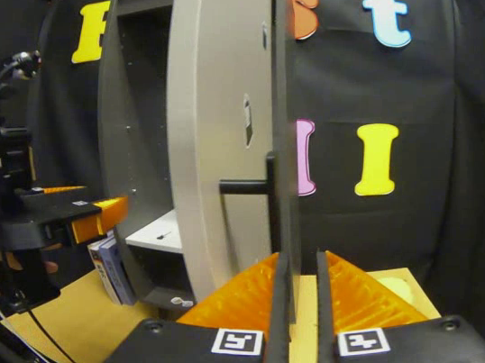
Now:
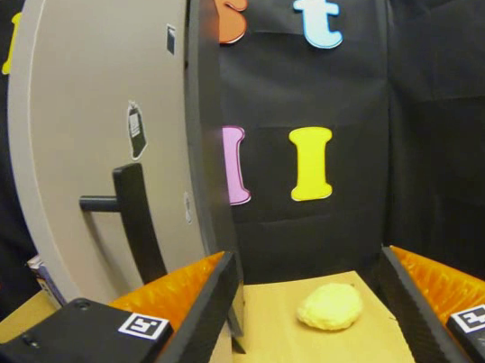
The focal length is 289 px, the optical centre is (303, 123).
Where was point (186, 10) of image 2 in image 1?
[272, 8]
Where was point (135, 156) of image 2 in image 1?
[247, 144]
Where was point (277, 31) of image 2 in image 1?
[347, 28]
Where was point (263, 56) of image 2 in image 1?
[334, 53]
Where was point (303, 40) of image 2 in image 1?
[373, 38]
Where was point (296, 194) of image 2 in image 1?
[359, 188]
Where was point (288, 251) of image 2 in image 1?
[345, 245]
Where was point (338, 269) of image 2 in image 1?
[394, 265]
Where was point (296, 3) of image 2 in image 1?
[365, 1]
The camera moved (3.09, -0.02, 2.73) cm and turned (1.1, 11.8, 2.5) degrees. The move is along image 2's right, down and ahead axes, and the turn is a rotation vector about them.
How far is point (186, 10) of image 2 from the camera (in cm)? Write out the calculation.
In image 1: (272, 8)
Lens distortion: too large to triangulate
Depth ≈ 37.0 cm
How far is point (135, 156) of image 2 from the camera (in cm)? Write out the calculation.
In image 1: (247, 144)
Lens distortion: too large to triangulate
Depth ≈ 18.2 cm
